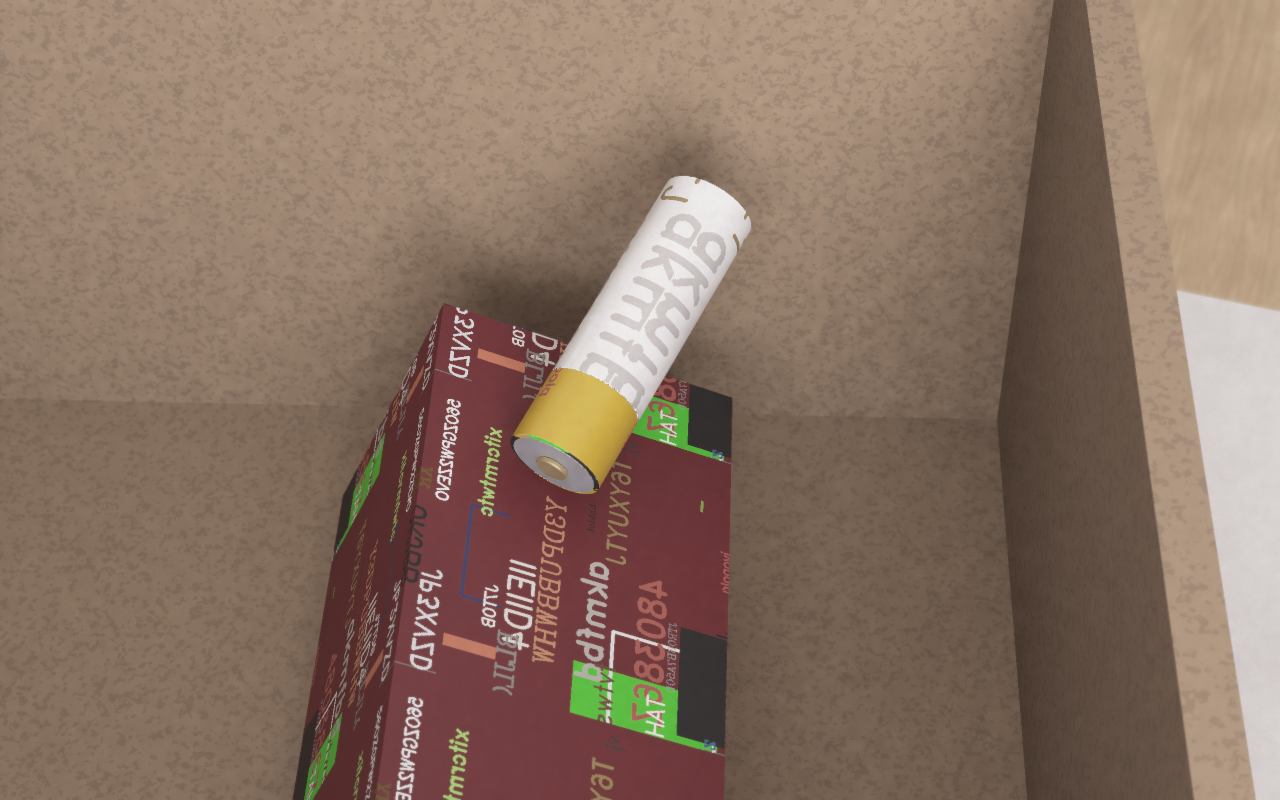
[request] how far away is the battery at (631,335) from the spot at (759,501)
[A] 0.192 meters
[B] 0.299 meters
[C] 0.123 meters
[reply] C
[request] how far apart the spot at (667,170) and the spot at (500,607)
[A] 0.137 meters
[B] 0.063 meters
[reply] A
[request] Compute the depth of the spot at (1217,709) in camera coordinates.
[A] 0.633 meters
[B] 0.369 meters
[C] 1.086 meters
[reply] B
